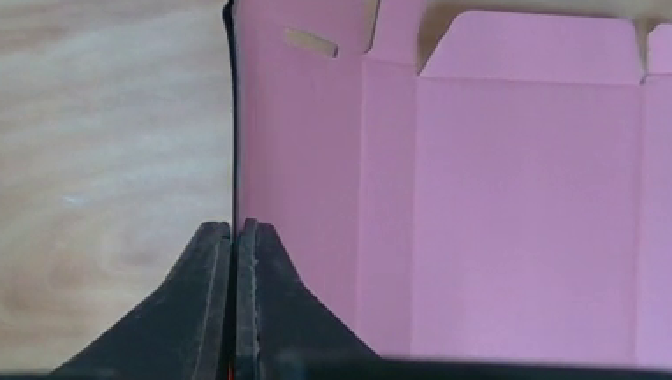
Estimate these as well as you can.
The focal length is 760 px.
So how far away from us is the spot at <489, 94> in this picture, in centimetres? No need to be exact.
It's roughly 26 cm from the lens.
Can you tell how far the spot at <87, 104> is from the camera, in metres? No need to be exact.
Its depth is about 0.26 m.
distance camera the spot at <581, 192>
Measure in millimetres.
Depth: 268 mm.
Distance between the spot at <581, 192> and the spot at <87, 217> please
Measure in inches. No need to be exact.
Roughly 7 in in a straight line.
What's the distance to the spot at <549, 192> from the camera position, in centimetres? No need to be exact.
Looks like 27 cm.
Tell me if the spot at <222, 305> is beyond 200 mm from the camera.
no
